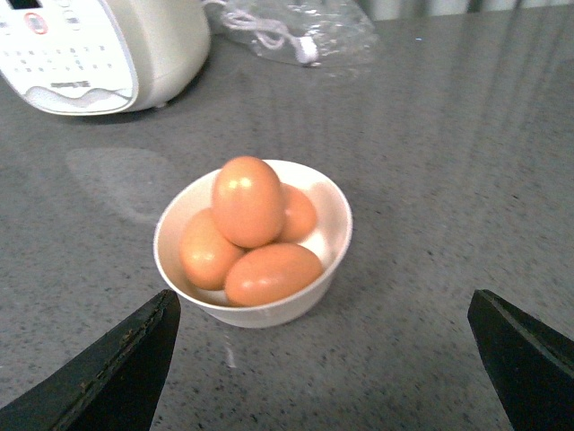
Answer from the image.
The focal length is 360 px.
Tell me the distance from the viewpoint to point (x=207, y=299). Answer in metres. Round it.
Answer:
0.22 metres
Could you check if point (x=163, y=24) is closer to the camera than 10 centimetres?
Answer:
no
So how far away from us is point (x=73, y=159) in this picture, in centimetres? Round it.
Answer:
37 centimetres
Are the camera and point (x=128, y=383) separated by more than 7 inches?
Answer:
no
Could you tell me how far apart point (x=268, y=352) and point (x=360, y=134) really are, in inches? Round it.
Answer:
9 inches
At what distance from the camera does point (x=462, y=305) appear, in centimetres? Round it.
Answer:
21 centimetres
